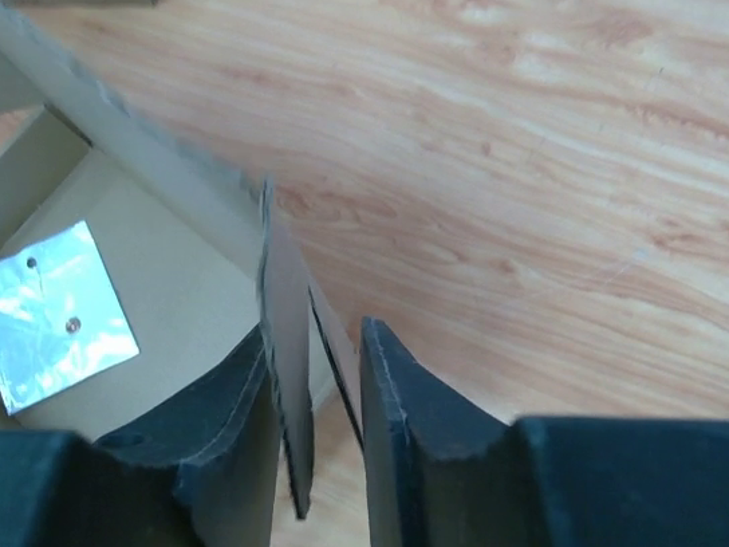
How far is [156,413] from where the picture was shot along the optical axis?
84mm

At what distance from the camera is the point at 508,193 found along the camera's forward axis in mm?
391

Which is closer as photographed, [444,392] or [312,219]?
[444,392]

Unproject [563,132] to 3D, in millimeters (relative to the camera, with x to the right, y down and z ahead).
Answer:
(135, -96, 399)

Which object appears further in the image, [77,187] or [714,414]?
[77,187]

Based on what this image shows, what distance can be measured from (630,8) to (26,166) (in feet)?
1.44

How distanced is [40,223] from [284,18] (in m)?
0.24

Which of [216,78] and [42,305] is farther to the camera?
[216,78]

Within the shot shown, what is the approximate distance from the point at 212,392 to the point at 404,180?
0.32 metres

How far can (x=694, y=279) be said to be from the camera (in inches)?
14.57

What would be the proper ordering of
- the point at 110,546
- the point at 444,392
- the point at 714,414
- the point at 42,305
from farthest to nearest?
the point at 42,305 → the point at 714,414 → the point at 444,392 → the point at 110,546

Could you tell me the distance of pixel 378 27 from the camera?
42.9 centimetres

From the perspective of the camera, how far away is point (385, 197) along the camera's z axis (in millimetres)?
396

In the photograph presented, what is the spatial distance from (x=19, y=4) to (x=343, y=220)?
1.122ft

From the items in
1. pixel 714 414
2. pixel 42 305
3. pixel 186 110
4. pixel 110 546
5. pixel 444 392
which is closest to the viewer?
pixel 110 546

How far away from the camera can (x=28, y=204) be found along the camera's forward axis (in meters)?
0.40

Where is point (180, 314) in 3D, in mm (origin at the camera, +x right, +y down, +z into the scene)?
(-126, 28, 385)

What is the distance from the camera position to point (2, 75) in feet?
1.01

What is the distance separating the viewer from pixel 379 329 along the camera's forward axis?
13.5cm

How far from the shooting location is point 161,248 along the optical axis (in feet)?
1.30

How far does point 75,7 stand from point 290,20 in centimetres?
18.5

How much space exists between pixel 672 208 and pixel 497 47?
6.36 inches

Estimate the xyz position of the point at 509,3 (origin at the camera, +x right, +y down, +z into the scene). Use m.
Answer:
(0.106, -0.199, 0.426)
